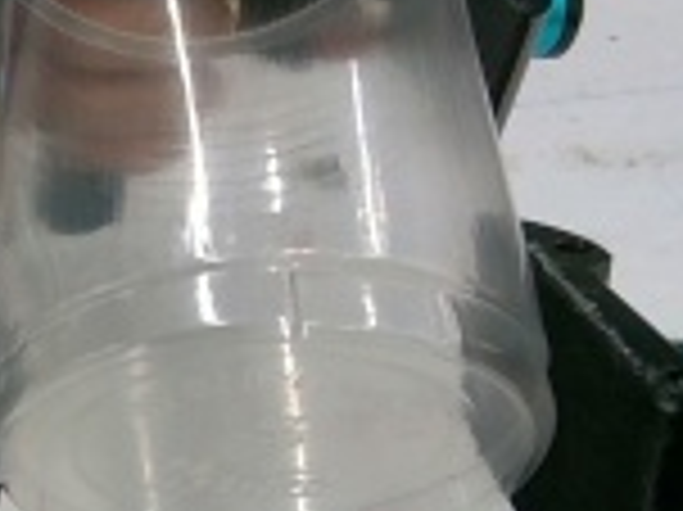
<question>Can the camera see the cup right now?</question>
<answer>yes</answer>
